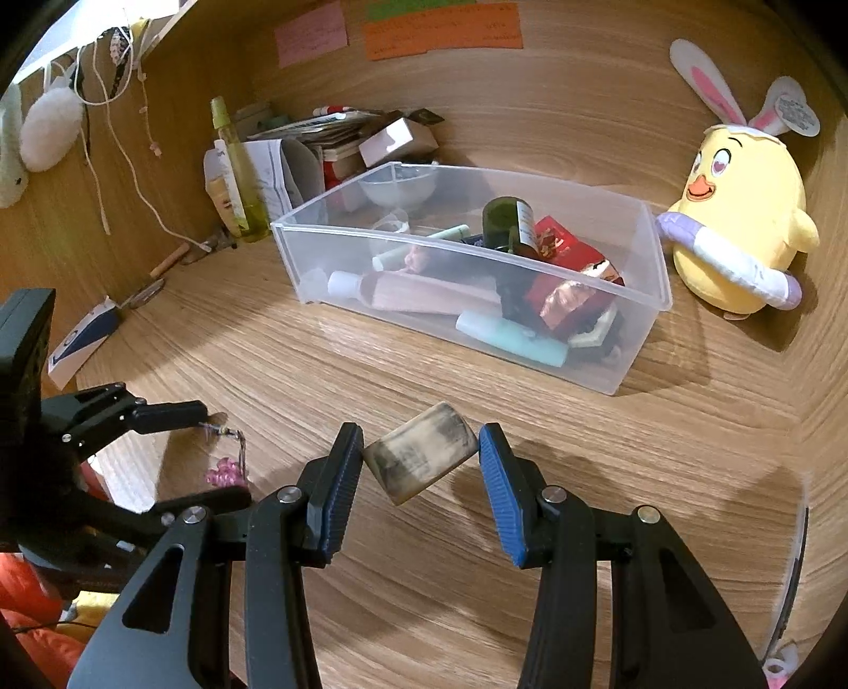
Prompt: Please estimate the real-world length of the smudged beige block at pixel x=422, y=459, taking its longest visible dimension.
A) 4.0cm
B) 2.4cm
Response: A) 4.0cm

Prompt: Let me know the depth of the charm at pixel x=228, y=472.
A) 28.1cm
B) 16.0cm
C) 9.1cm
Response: B) 16.0cm

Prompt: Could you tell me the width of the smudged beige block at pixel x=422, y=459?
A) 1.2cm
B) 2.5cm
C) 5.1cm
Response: B) 2.5cm

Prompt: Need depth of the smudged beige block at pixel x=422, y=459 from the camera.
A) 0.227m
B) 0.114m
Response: B) 0.114m

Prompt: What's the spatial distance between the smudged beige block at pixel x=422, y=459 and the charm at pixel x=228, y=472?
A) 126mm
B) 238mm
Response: A) 126mm

